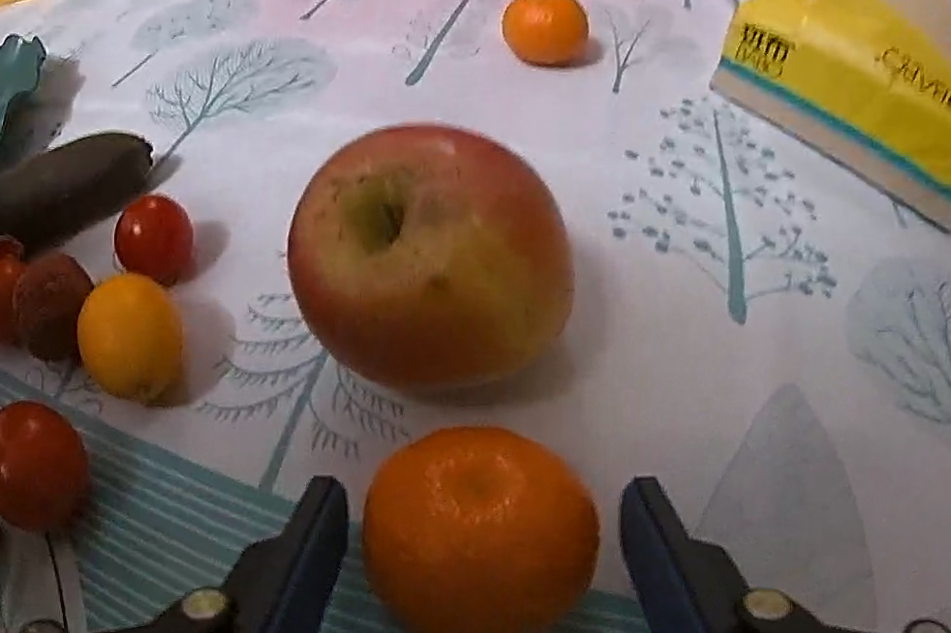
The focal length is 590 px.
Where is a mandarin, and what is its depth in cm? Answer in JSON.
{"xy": [479, 535], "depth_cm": 9.7}
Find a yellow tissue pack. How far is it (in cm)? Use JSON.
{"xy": [860, 95], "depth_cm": 19.6}
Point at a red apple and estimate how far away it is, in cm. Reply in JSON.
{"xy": [429, 259], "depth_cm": 11.4}
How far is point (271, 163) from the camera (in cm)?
21.1
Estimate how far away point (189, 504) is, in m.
0.133
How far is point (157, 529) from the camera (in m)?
0.128
